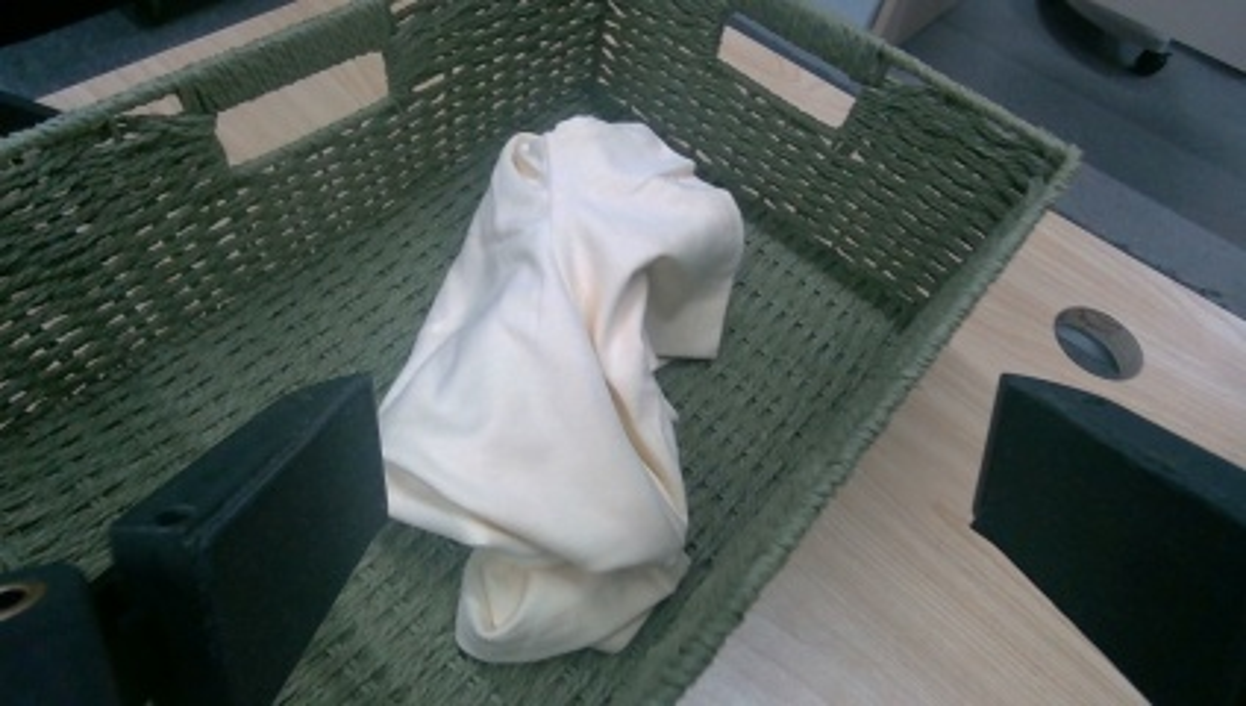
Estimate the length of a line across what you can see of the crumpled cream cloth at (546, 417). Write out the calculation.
Physical size: about 22.5 cm
Edges: (505, 662), (597, 119)
Apparent size = sqrt((597 - 505)^2 + (662 - 119)^2) = 551 px
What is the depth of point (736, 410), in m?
0.305
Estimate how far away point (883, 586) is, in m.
0.272
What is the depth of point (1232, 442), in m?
0.330
